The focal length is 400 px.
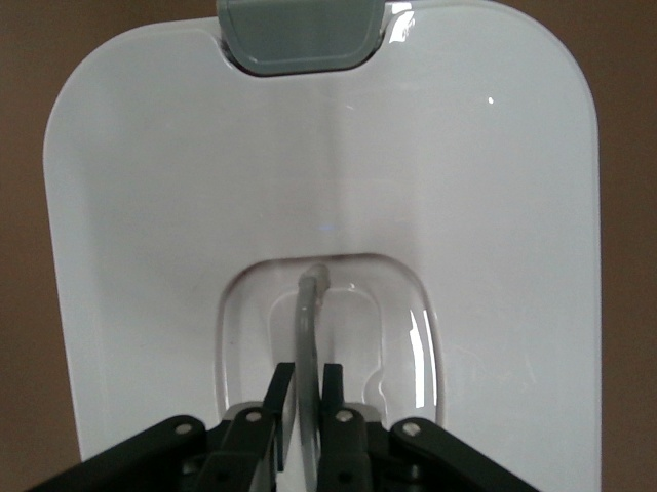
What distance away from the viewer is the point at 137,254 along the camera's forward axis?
0.537 ft

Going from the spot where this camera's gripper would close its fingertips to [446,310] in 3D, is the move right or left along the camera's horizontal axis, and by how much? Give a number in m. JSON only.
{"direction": "right", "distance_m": 0.057}

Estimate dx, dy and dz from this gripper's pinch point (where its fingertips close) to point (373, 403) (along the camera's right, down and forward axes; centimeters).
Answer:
(2.8, 0.3, 0.4)

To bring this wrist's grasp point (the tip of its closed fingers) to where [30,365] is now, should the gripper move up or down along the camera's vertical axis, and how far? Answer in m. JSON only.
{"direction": "down", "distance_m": 0.032}

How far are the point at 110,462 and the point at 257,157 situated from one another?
0.110 metres

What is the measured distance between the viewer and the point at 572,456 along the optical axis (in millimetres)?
167

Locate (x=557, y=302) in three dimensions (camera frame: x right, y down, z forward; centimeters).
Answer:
(9.1, 2.1, 15.9)

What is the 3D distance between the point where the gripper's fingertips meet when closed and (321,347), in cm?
2.2

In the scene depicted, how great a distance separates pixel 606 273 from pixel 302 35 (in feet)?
0.947

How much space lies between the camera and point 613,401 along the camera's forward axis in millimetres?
315

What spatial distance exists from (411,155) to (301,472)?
0.146 m

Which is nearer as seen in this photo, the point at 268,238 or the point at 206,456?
the point at 206,456

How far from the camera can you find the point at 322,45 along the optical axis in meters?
0.146

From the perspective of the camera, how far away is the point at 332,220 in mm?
158

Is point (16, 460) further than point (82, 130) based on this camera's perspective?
Yes

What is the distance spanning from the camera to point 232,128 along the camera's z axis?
0.508 ft

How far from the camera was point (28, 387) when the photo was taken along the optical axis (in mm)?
325

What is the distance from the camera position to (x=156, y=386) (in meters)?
0.172

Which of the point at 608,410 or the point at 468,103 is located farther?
the point at 608,410

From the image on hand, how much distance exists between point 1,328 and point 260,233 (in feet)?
0.962

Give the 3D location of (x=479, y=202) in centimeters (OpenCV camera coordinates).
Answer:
(5.8, -1.9, 15.5)

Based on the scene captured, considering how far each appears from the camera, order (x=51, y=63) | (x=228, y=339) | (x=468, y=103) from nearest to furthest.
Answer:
1. (x=468, y=103)
2. (x=228, y=339)
3. (x=51, y=63)

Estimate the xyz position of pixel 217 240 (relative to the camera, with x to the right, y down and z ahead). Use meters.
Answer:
(-0.047, -0.004, 0.162)

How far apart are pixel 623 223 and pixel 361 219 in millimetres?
251

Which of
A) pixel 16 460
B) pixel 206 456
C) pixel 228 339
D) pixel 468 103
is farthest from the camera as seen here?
pixel 16 460

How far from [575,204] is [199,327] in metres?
0.160

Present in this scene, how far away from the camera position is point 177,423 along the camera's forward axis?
113 millimetres
